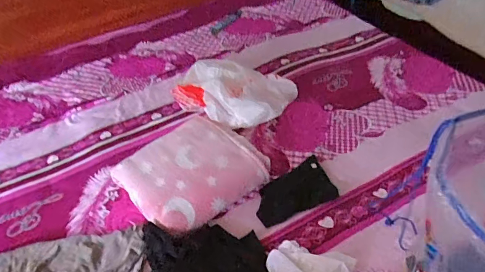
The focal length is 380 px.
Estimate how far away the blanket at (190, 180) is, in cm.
111.6
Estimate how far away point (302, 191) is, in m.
1.08
